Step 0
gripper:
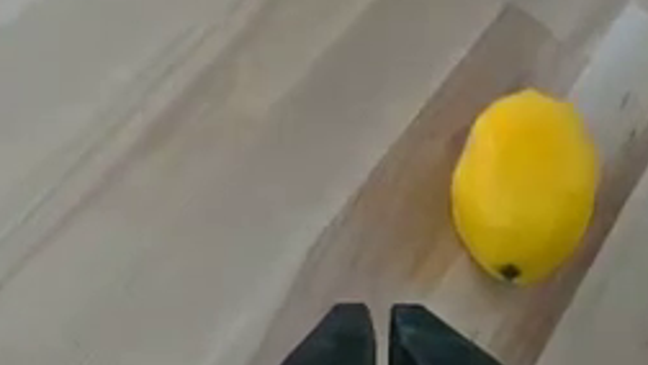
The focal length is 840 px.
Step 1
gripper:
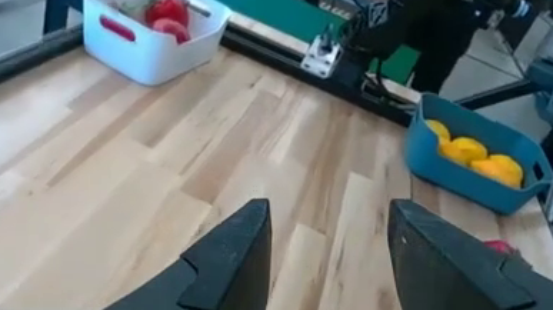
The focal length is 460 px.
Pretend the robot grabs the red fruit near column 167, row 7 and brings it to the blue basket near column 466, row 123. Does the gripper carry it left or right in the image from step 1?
right
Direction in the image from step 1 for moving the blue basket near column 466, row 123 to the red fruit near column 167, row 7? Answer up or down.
up
